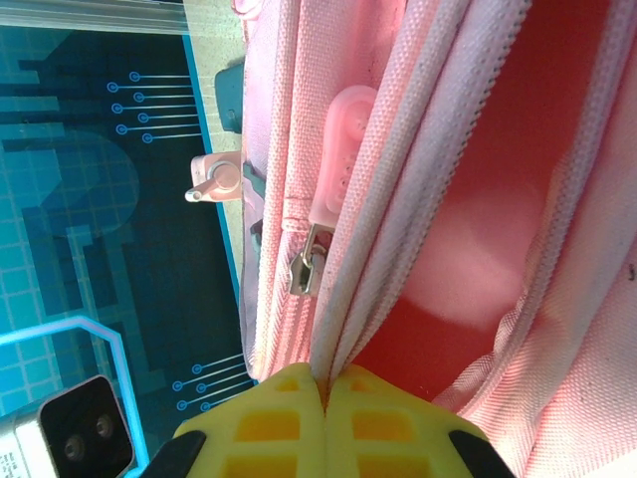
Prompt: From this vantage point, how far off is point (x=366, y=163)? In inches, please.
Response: 3.0 in

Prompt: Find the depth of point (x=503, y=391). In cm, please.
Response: 10.2 cm

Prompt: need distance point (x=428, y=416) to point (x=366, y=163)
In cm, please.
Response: 4.8 cm

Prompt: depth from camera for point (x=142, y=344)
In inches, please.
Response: 26.8 in

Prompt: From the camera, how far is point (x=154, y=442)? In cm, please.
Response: 68.2 cm

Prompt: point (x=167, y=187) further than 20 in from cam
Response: yep

